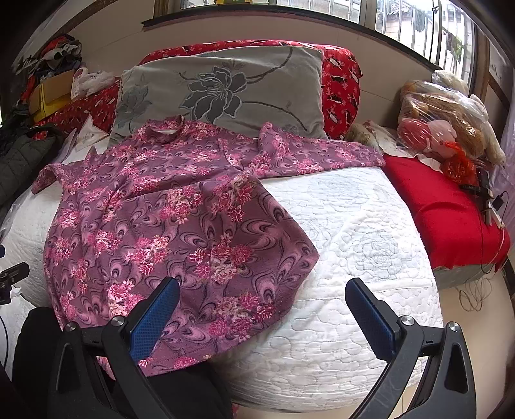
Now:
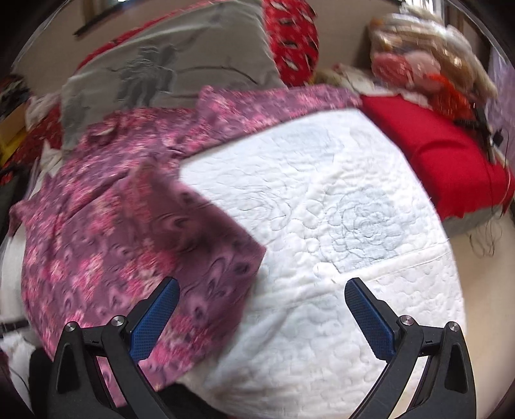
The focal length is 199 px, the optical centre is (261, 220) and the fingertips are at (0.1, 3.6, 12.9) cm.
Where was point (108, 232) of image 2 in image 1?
[179, 221]
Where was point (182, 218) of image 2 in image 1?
[268, 225]
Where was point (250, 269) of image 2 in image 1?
[310, 267]
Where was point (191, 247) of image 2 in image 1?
[267, 246]
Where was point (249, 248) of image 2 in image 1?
[312, 252]
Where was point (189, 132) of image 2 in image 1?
[254, 160]
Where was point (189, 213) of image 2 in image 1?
[274, 222]
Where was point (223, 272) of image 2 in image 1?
[292, 266]
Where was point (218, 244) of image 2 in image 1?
[290, 247]
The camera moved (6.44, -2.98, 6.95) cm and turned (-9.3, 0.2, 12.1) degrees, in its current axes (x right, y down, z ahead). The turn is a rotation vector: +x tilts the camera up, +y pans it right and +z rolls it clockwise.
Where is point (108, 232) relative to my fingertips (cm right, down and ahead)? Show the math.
Same point in image 1: (179, 221)
Lens distortion: too large to triangulate
Depth: about 17.4 cm
Right of the camera: about -17.2 cm
Down from the camera: about 1.4 cm
From the fingertips = (right, down, depth) - fingertips = (-17.2, 1.4, 17.4) - (0.1, 3.6, 12.9) = (-17.3, -2.2, 4.5) cm
If I closed now, would that point be between the fingertips? no
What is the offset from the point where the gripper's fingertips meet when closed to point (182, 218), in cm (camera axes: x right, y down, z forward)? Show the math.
Same point in image 1: (268, 225)
Lens distortion: small
With the camera's turn undone = (268, 225) rotated by (9.3, -0.2, -12.1) degrees = (265, 191)
Disparity in x = 265 - 182 = 83 px
Pixels from centre = 265 - 261 = 4 px
Depth = (focal length * move right - pixels from centre * move ahead) / disparity = (199 * 6.44 - 4 * 6.95) / 83 = (1281.56 - 27.8) / 83 = 1253.76 / 83 = 15.1 cm
Right of the camera: about -6.3 cm
Down from the camera: about -0.1 cm
From the fingertips = (right, down, depth) - fingertips = (-6.3, -0.1, 15.1) - (0.1, 3.6, 12.9) = (-6.4, -3.7, 2.2) cm
If I closed now, would that point be between the fingertips? no
